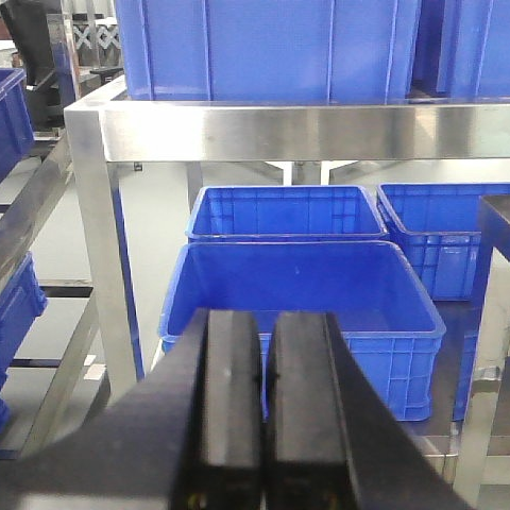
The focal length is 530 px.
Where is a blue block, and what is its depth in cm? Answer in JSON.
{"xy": [322, 52], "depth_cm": 57.0}
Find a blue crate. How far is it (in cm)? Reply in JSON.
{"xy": [362, 281], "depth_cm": 104.6}
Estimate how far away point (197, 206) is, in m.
1.204
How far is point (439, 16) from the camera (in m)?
0.621
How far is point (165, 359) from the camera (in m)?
0.096
